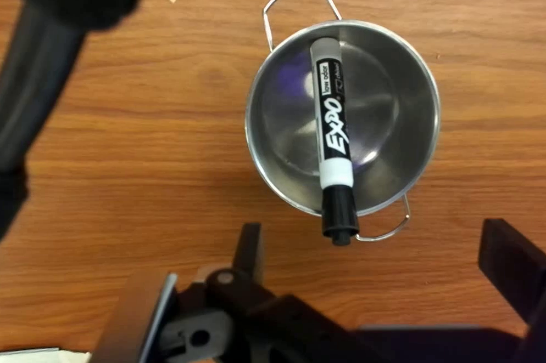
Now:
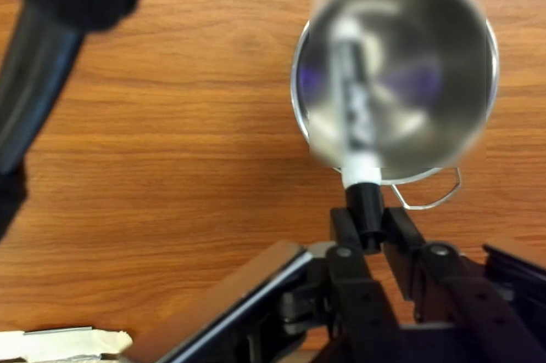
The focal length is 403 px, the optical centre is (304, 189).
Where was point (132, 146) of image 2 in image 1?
[100, 172]
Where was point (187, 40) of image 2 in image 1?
[154, 72]
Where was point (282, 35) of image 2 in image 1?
[245, 69]
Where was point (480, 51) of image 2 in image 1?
[424, 94]
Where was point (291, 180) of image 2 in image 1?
[255, 206]
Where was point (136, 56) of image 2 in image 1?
[105, 86]
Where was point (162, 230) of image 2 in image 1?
[129, 253]
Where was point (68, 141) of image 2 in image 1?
[38, 167]
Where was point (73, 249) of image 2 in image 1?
[41, 271]
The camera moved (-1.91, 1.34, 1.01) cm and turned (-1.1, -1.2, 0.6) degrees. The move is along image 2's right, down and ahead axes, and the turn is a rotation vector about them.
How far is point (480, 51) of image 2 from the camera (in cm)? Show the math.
In image 1: (424, 94)
Lens distortion: small
Corrected for the turn = (424, 94) rotated by (1.1, 1.2, -0.6) degrees = (433, 84)
Disparity in x = 433 - 480 = -47 px
Pixels from centre = 433 - 304 = 129 px
Depth = (focal length * move right - pixels from centre * move ahead) / disparity = (403 * (-1.91) - 129 * 1.01) / (-47) = (-769.73 - 130.29) / (-47) = -900.02 / (-47) = 19.1 cm
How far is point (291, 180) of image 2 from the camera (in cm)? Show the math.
In image 1: (255, 206)
Lens distortion: small
Corrected for the turn = (255, 206) rotated by (1.1, 1.2, -0.6) degrees = (264, 199)
Disparity in x = 264 - 291 = -27 px
Pixels from centre = 264 - 304 = -40 px
Depth = (focal length * move right - pixels from centre * move ahead) / disparity = (403 * (-1.91) - (-40) * 1.01) / (-27) = (-769.73 - (-40.4)) / (-27) = -729.33 / (-27) = 27.0 cm
